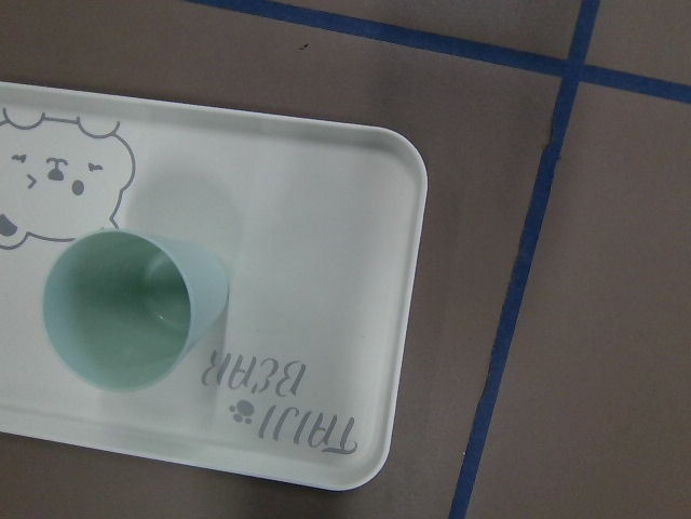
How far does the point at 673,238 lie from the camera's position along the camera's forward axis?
29.4cm

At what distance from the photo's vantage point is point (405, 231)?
302 mm

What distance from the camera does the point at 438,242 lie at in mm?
303

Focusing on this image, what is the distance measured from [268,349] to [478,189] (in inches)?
6.41

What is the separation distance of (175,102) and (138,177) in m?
0.05

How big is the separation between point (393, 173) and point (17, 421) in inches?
11.48

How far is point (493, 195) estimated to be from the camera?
0.30 metres

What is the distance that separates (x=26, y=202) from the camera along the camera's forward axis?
0.32m

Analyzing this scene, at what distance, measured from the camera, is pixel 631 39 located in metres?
0.29

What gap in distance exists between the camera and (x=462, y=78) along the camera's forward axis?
11.65 inches

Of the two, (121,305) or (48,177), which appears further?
(48,177)

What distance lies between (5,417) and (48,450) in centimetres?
3.4

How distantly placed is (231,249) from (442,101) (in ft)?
0.51

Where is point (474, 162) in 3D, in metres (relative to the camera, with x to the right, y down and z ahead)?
(0.076, -0.057, 0.298)

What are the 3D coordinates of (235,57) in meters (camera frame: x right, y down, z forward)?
(-0.068, -0.122, 0.305)

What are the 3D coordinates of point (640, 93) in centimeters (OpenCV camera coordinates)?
(17.1, -9.6, 29.0)

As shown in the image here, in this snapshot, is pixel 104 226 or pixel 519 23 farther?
pixel 104 226

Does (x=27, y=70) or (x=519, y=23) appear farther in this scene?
(x=27, y=70)

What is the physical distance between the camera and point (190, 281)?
0.24 metres

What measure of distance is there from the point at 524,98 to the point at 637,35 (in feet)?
0.24

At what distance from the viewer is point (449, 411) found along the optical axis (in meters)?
0.31
